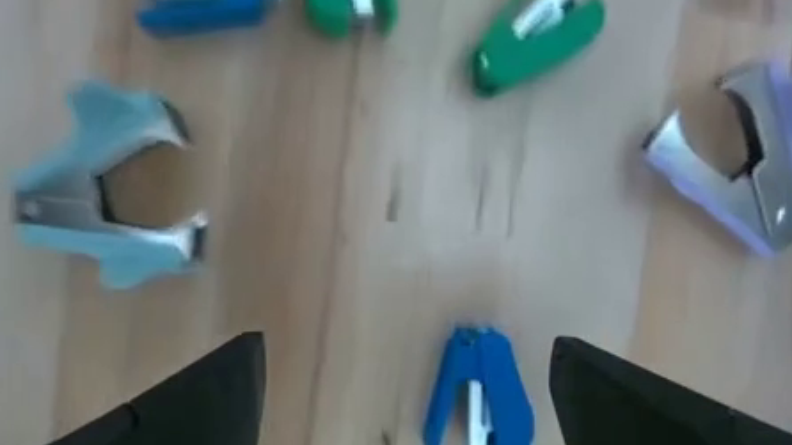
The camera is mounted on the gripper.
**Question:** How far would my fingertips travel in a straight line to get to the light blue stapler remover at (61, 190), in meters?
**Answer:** From the end effector fingertips to the light blue stapler remover at (61, 190) it is 0.11 meters.

